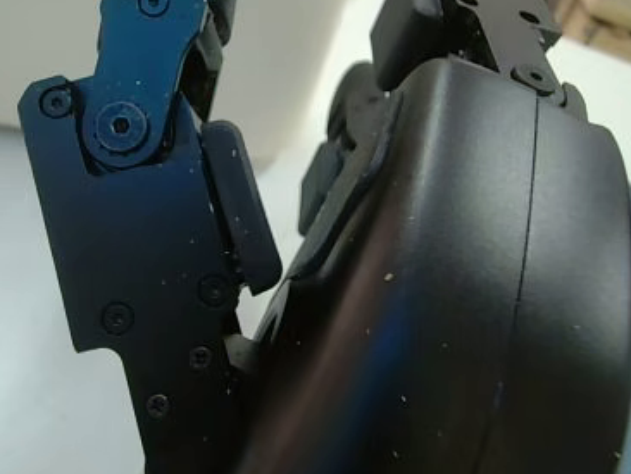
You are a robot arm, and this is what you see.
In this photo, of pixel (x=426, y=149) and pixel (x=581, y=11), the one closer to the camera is pixel (x=426, y=149).
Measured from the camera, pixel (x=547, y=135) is 7 cm away.
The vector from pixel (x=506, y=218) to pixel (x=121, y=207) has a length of 5 cm.
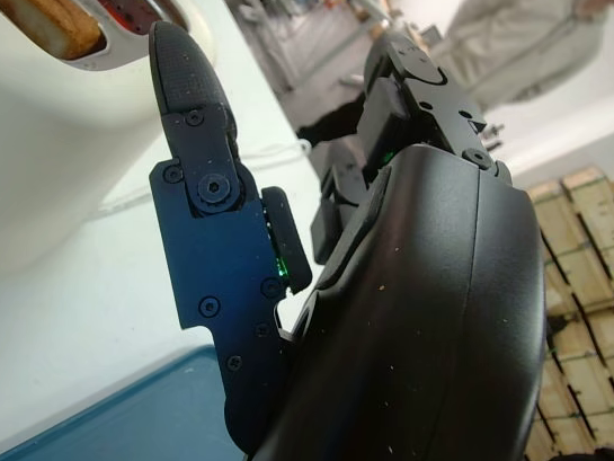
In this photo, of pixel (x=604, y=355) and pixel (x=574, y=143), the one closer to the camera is pixel (x=604, y=355).
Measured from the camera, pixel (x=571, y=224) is 277 cm away.
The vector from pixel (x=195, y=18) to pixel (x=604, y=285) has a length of 324 cm.
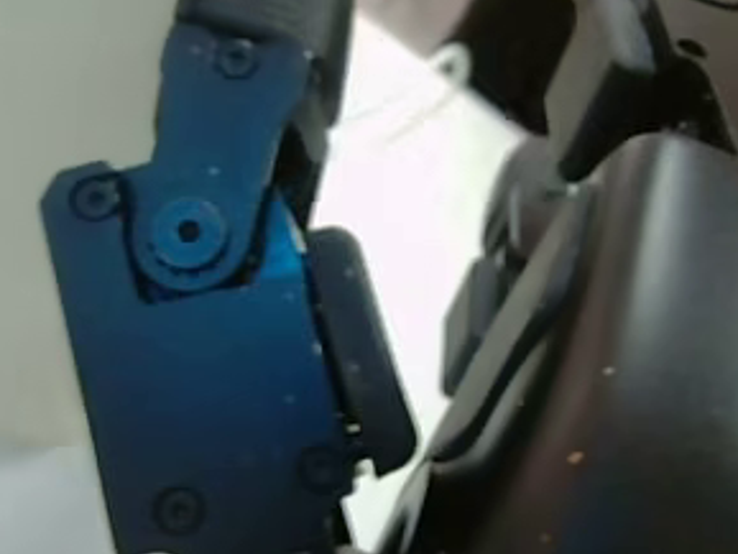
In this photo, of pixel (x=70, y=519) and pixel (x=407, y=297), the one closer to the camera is pixel (x=70, y=519).
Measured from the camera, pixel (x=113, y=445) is 7 cm away.
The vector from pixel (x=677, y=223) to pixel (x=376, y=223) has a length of 28 cm.
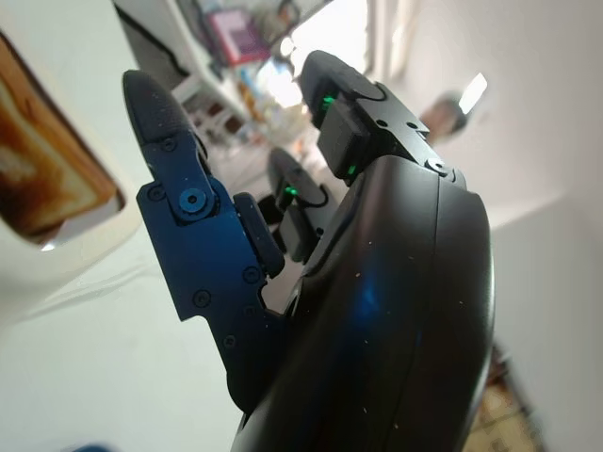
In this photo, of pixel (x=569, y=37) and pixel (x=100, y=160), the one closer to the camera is pixel (x=100, y=160).
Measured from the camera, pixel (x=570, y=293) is 230 cm away.
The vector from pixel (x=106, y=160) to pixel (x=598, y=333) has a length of 340 cm.
